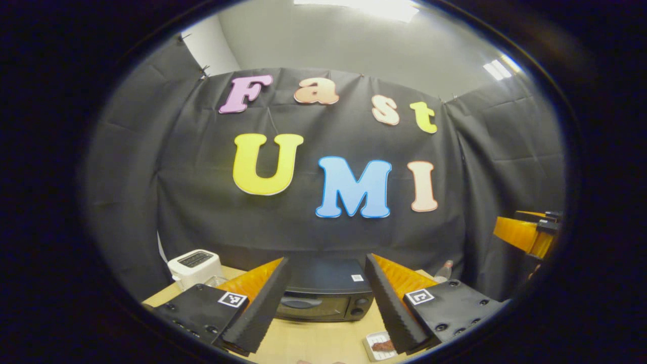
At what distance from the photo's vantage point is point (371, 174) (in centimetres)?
76.8

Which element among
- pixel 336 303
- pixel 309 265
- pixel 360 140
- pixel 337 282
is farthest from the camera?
pixel 360 140

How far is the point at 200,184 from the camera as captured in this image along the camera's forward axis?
25.58 inches

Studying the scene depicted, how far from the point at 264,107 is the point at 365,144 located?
584mm

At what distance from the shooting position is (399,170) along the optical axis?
30.90 inches

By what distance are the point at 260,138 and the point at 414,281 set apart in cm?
81.8

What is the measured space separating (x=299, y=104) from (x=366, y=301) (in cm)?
98.2

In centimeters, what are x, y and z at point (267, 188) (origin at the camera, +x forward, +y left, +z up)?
(70.5, 25.8, -1.1)

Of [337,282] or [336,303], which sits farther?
[337,282]

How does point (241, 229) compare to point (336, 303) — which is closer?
point (336, 303)

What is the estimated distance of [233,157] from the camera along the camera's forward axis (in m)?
0.698

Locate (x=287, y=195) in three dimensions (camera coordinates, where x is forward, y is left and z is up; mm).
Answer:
(720, 165, -47)

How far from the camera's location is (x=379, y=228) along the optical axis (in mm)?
745

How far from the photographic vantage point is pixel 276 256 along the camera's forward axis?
67.5cm

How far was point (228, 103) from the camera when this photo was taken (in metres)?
0.708

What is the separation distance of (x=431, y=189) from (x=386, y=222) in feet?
1.169

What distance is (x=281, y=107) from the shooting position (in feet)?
2.435
